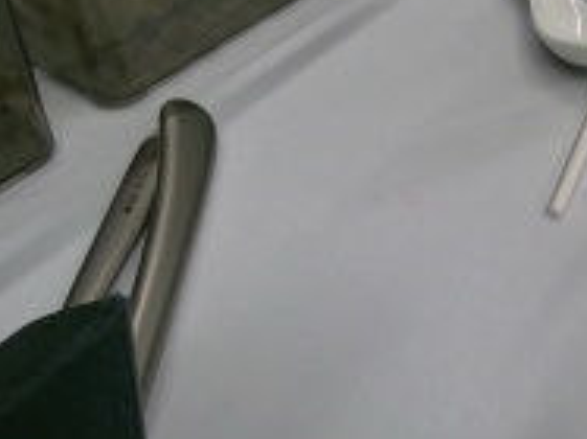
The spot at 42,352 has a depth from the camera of 75 mm.
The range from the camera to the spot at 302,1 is 300 mm.
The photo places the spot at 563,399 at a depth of 165 mm.
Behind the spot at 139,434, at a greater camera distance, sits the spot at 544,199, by 132 mm.
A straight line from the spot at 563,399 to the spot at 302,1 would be 204 mm long.
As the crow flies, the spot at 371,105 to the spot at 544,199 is 72 mm.
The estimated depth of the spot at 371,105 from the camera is 251 mm.
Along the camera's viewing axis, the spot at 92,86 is 244 mm out.
